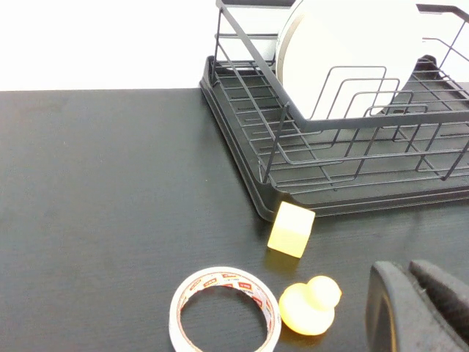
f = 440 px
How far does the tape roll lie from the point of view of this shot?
About 41.1 cm.

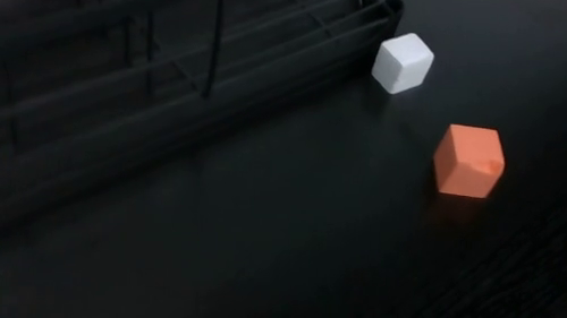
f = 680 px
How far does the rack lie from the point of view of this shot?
About 48.2 cm.

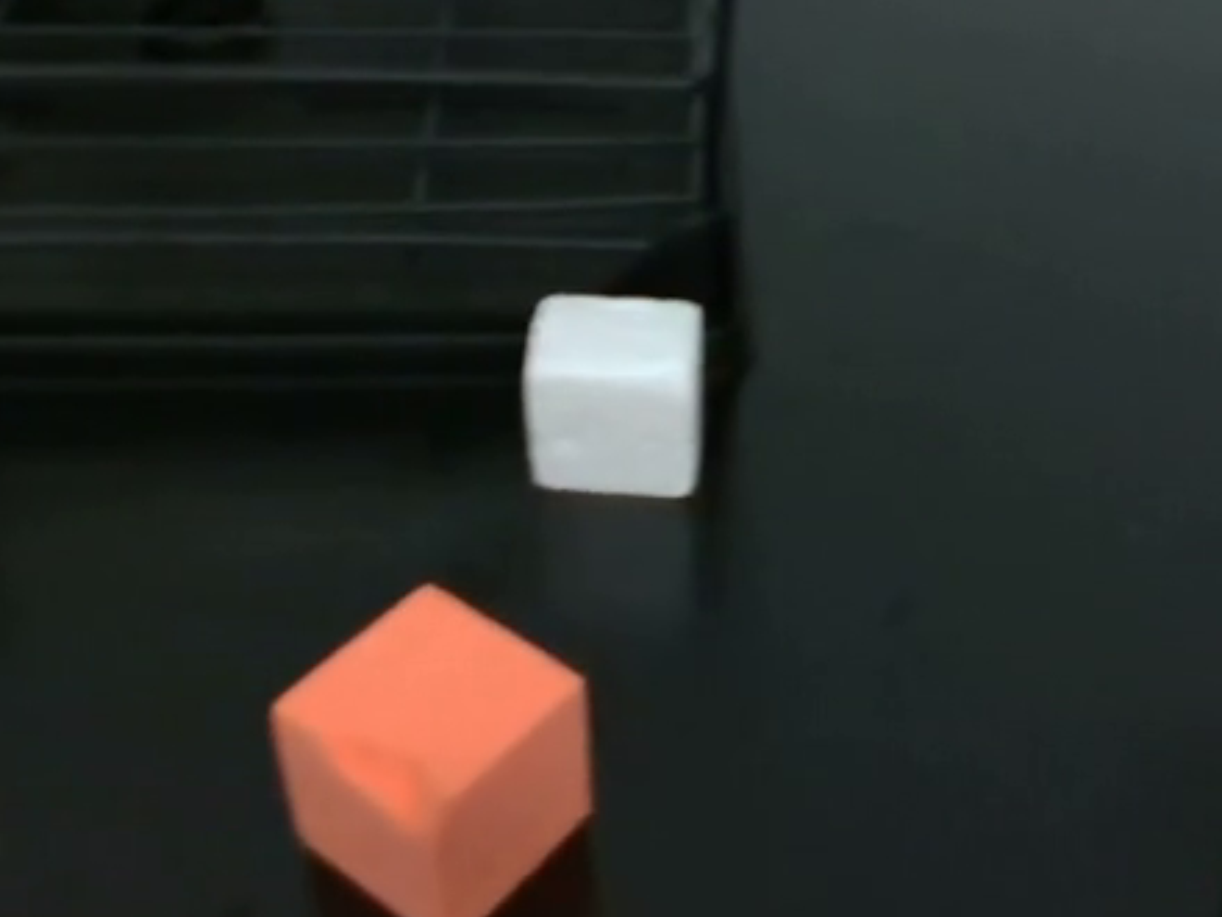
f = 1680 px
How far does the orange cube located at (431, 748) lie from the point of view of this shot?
About 26.8 cm.

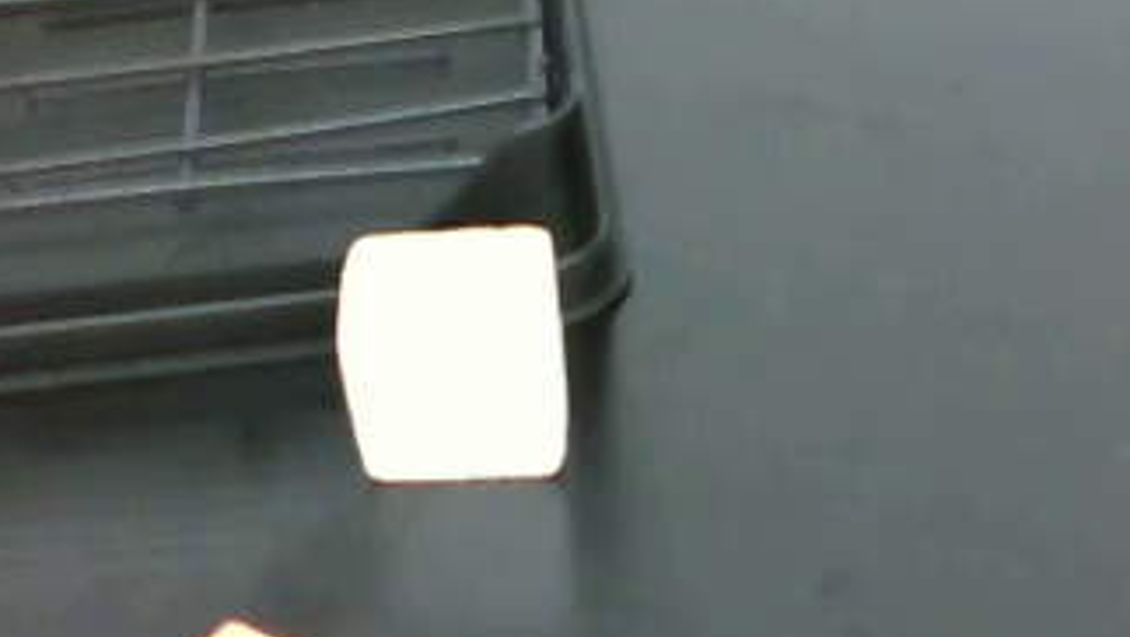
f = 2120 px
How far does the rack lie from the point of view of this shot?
About 46.1 cm.

